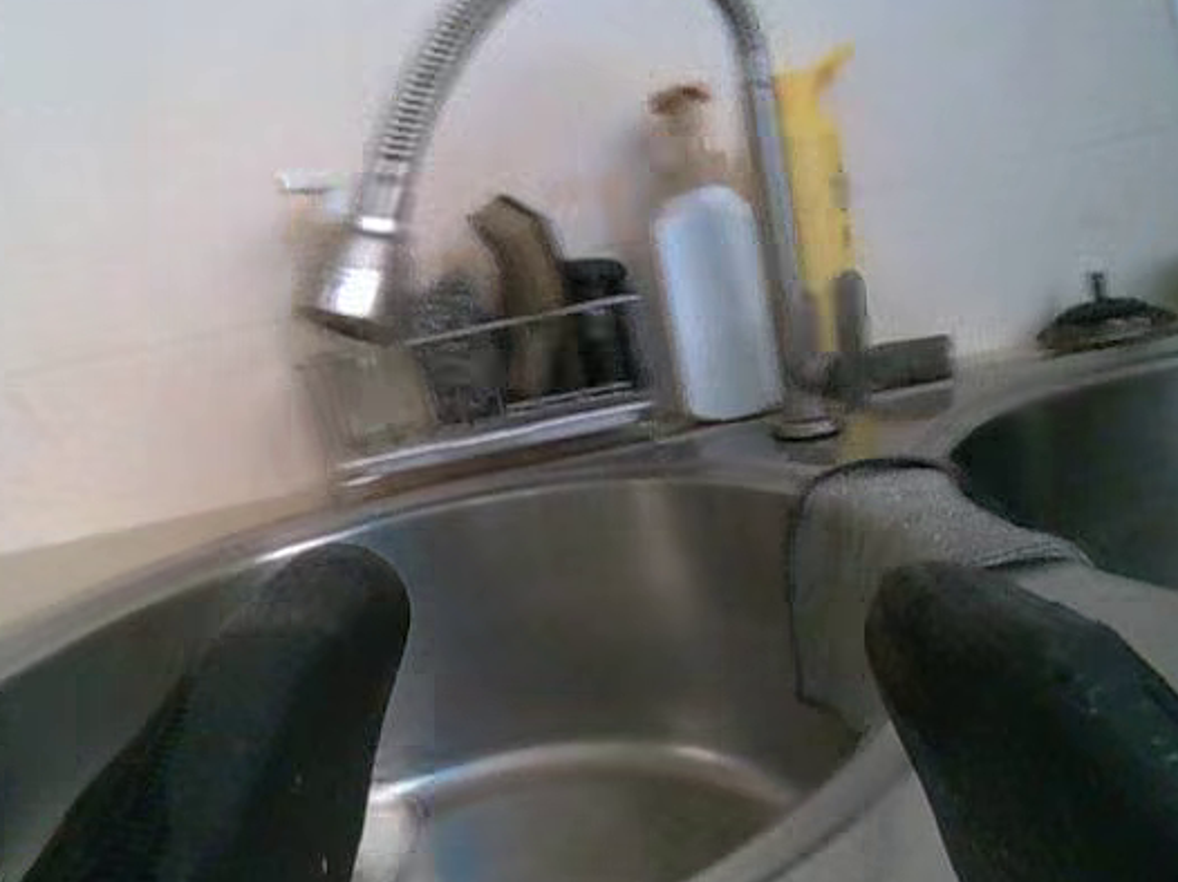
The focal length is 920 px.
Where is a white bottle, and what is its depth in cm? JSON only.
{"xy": [704, 231], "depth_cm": 52.3}
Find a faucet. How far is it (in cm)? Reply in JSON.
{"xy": [361, 287], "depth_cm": 33.1}
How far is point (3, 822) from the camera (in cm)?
36.3
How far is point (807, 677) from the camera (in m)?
0.423
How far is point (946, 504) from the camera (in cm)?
34.1
